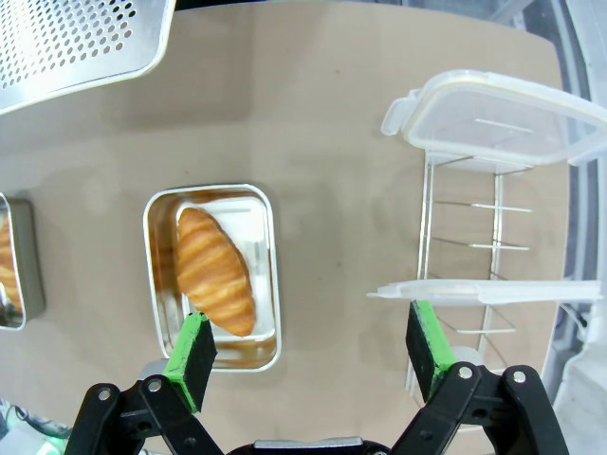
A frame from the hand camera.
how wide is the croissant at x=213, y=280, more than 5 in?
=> no
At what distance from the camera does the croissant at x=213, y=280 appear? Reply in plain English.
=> Maybe 12.8 in.
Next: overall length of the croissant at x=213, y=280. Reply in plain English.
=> Roughly 4.9 in.
